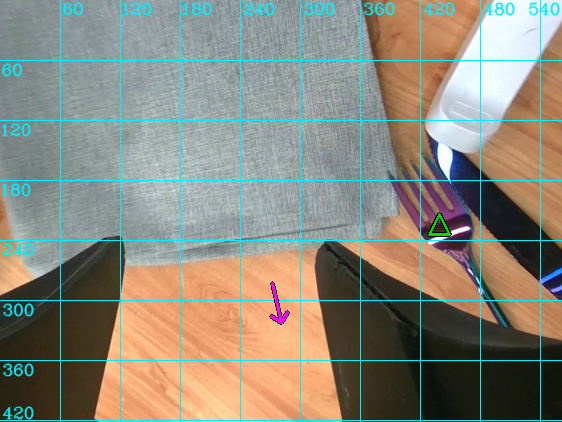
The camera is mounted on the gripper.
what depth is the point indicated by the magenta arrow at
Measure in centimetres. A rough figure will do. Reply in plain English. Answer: 30 cm or so.
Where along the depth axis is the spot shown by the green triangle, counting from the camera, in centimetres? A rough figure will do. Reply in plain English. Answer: It's 26 cm away.
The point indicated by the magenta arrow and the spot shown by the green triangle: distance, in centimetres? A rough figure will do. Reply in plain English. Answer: Close to 12 cm.
